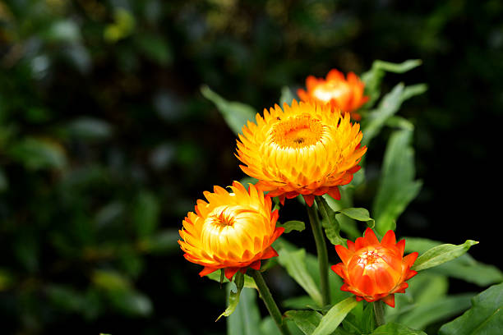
Query: Wider than 0.8 cm? I mean the narrow green leaf near [395, 181].
Result: yes
Query: What's the camera depth reading for the narrow green leaf near [395, 181]? No need to be exact. Reply in plain English.
Result: It's 38 cm away.
